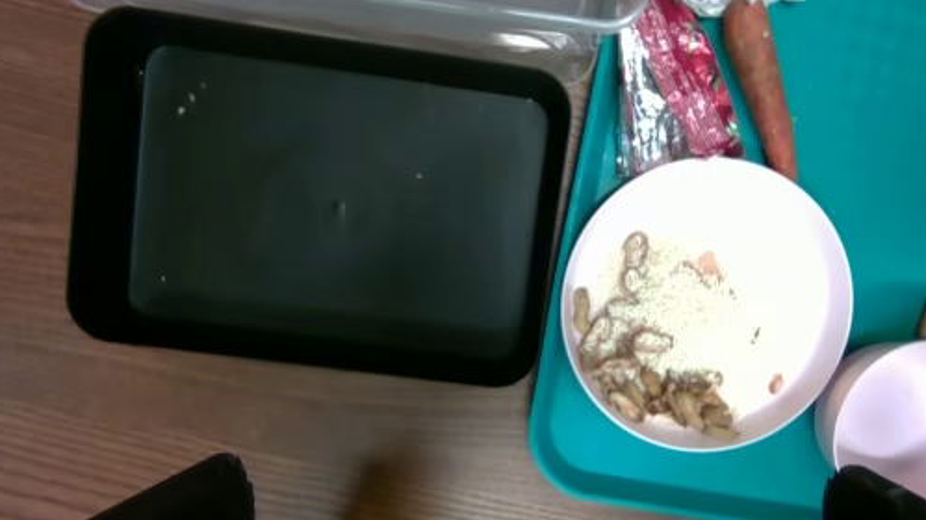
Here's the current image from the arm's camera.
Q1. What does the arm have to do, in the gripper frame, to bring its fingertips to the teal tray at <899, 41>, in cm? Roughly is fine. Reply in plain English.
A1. Measured from the fingertips in the gripper frame, the teal tray at <899, 41> lies 23 cm right, 4 cm up and 35 cm forward.

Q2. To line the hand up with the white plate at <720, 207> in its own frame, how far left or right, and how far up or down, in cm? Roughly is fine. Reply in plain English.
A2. Aligning the claw with the white plate at <720, 207> in the tool frame takes 11 cm right and 6 cm down.

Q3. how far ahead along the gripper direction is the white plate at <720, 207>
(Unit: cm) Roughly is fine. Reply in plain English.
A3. The remaining forward travel before the fingers are even with the white plate at <720, 207> is 29 cm.

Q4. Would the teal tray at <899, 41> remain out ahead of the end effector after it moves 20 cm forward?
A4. Yes

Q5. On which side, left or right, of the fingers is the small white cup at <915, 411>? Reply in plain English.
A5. Relative to my fingers, the small white cup at <915, 411> is on my right.

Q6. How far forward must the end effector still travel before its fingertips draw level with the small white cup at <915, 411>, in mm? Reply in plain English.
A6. The approach depth from the fingertips to the small white cup at <915, 411> is about 255 mm.

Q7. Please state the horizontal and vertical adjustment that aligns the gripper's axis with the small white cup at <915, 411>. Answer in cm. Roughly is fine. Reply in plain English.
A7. To center the small white cup at <915, 411> on the tool axis, the gripper moves 26 cm right and 19 cm down.

